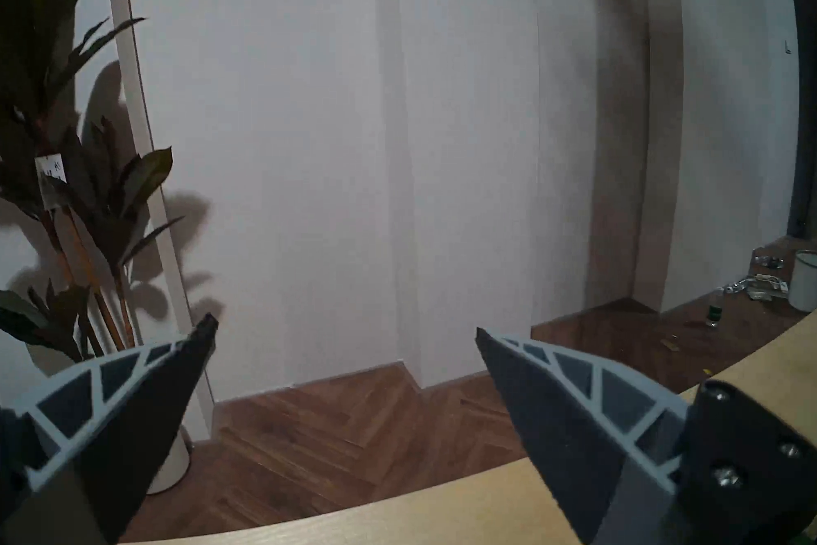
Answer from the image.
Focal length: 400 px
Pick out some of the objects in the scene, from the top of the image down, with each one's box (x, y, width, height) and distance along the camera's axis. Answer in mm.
small green bottle: [706, 287, 18, 41]; 1771 mm
white plant pot: [147, 430, 43, 65]; 1190 mm

